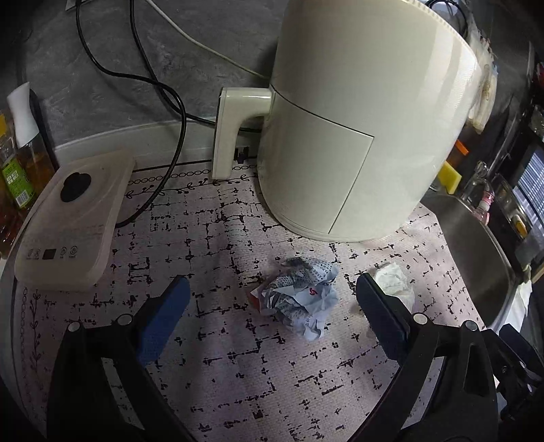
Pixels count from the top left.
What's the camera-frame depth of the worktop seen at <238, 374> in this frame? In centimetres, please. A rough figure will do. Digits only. 13
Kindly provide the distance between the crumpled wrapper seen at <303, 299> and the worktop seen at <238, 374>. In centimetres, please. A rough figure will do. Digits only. 8
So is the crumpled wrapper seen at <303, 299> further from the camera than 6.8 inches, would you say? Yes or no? No.
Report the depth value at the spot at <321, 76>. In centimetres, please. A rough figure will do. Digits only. 12
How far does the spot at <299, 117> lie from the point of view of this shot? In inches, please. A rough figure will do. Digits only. 6
